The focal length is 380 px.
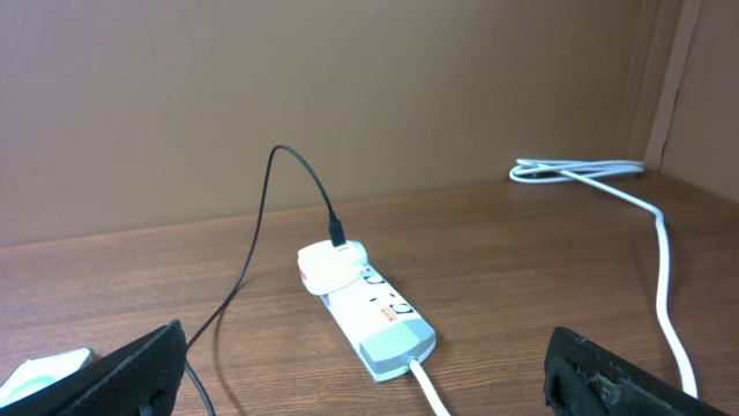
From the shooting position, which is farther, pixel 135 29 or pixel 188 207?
pixel 188 207

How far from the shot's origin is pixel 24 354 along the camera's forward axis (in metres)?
0.38

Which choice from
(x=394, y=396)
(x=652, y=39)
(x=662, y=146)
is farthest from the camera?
(x=662, y=146)

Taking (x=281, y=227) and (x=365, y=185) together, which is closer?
(x=281, y=227)

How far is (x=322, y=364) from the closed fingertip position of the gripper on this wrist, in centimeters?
25.8

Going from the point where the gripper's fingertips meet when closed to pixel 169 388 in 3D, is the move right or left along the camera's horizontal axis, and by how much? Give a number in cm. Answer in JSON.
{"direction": "left", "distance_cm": 4.6}

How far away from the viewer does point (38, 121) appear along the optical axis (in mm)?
548

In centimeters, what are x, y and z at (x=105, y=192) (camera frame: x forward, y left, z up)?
(60.2, 42.2, 2.4)

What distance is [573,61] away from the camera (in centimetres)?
58.5

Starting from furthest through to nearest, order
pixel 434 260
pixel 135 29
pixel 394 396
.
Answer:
pixel 135 29, pixel 434 260, pixel 394 396

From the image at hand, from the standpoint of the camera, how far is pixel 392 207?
0.60 m

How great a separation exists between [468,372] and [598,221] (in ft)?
1.06

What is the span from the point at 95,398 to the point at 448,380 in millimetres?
281

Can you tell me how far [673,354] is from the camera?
29.7cm

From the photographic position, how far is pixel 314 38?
1.763 ft

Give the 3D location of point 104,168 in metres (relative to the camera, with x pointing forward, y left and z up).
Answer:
(0.586, 0.413, 0.062)

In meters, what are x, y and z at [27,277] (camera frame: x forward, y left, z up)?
(0.519, 0.474, -0.099)

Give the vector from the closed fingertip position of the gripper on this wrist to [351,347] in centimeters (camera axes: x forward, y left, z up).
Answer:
(24.8, 1.3, -9.3)

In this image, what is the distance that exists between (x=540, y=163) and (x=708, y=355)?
1.295ft

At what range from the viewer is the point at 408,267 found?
44.9 centimetres

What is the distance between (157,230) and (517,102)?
62.8 cm

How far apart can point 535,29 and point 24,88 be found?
0.75 meters

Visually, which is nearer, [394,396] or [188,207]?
[394,396]

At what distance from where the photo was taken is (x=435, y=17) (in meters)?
0.54

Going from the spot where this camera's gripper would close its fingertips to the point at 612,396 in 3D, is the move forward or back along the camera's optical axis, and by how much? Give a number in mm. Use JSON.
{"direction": "back", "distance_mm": 25}

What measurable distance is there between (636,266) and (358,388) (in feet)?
1.08

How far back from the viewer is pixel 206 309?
415mm
